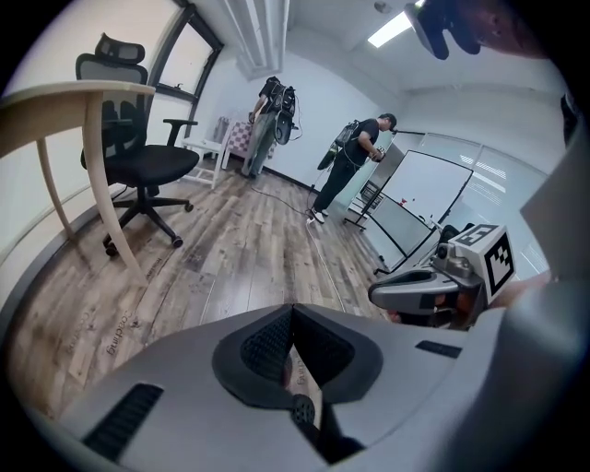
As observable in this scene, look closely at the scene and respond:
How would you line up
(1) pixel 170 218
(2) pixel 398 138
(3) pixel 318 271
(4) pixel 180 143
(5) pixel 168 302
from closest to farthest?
1. (5) pixel 168 302
2. (1) pixel 170 218
3. (3) pixel 318 271
4. (4) pixel 180 143
5. (2) pixel 398 138

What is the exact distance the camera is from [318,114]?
2163 millimetres

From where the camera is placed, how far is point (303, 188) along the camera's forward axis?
10.034 feet

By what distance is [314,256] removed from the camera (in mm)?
1258

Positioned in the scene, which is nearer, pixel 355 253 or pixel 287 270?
pixel 287 270

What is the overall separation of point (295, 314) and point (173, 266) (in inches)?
31.42

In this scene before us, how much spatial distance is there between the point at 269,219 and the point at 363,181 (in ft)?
9.297

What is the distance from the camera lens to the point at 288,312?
0.317 feet

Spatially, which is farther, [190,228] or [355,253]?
[355,253]

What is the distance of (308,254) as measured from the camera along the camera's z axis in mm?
1230

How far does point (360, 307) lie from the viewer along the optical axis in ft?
3.259

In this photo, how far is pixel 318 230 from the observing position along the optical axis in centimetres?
171.8

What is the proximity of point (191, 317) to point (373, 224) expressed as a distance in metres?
2.821

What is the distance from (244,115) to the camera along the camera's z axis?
6.636 ft

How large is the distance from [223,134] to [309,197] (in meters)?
1.938

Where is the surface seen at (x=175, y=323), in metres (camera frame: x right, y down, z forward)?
(-0.478, 0.357, 0.421)

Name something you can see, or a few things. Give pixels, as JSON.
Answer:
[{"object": "black office chair", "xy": [139, 158]}, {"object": "whiteboard", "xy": [432, 189]}]

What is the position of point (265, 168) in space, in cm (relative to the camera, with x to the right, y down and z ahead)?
(-56.6, -148.2, 278.7)
